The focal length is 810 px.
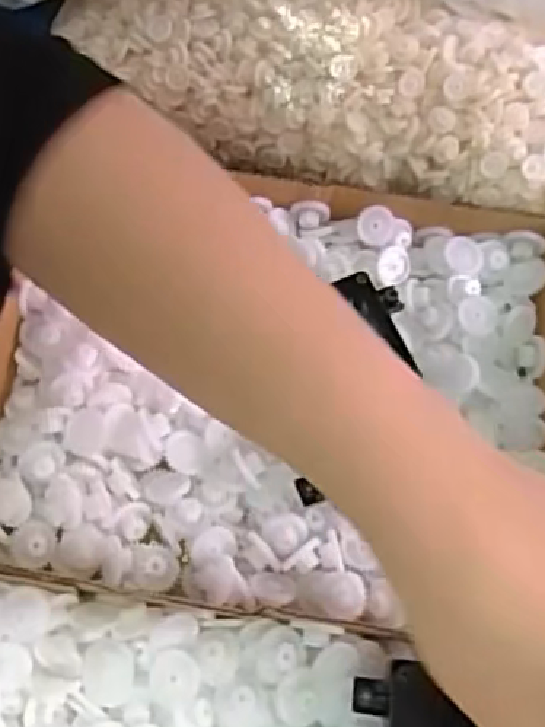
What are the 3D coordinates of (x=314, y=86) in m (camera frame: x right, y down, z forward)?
(0.020, -0.135, 0.388)

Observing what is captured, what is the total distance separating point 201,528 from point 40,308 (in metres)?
0.129

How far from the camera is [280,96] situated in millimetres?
389

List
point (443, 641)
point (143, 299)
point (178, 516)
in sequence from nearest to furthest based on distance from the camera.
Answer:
point (443, 641) < point (143, 299) < point (178, 516)

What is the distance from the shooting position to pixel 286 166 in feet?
1.372

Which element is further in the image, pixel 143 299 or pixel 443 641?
pixel 143 299

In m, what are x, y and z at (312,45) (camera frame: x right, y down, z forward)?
(0.019, -0.152, 0.379)

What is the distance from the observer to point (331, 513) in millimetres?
382

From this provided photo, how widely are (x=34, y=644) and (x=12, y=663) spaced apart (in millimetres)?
11

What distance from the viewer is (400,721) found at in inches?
12.96

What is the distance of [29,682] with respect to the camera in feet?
1.096

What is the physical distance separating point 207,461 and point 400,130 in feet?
0.606

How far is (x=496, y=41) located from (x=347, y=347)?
21.7 cm

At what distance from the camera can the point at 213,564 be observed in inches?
14.34

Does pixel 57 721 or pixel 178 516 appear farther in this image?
pixel 178 516

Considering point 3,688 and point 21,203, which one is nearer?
point 21,203

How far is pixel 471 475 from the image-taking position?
0.800 ft

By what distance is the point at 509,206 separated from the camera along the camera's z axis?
1.337ft

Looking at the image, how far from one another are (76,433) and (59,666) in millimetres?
95

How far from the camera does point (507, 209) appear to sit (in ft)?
1.340

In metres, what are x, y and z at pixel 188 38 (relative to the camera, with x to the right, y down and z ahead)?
(-0.041, -0.161, 0.386)

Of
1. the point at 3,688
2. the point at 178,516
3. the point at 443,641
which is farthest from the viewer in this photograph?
the point at 178,516
